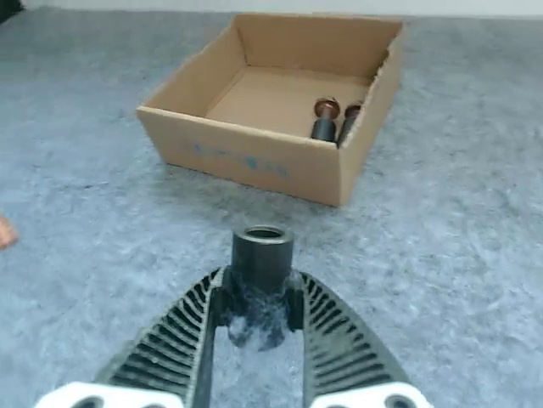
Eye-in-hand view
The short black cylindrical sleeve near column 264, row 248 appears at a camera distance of 10.6 cm.
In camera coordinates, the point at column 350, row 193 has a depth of 25.2 cm.
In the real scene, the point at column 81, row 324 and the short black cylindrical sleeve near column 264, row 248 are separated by 16.7 cm, point to point.
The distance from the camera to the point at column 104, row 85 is 40.4 cm.
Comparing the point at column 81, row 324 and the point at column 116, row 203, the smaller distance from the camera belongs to the point at column 81, row 324.
